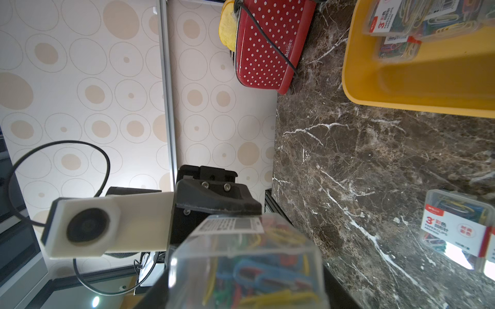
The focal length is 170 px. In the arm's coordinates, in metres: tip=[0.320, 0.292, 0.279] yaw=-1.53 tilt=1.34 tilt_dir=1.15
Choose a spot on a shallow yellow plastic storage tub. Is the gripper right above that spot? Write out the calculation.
Shallow yellow plastic storage tub: at (446, 83)
Where the gripper would land: right of the picture
Offset right in the picture ≈ -0.054 m
Offset up in the picture ≈ 0.131 m
Picture right, in the arm's axes = (cos(yaw), sin(yaw)) = (cos(-1.53), sin(-1.53)) = (0.041, -0.999)
Picture up, in the arm's axes = (-sin(yaw), cos(yaw)) = (0.999, 0.041)
Move = offset right × picture right + offset up × picture up = -0.054 × (0.041, -0.999) + 0.131 × (0.999, 0.041) = (0.129, 0.059) m
Target = tip + move = (0.320, 0.292) + (0.129, 0.059) = (0.449, 0.351) m
Distance to move = √(0.129² + 0.059²) = 0.142 m
Lined up (within 0.02 m)? 0.142 ≥ 0.02, so no
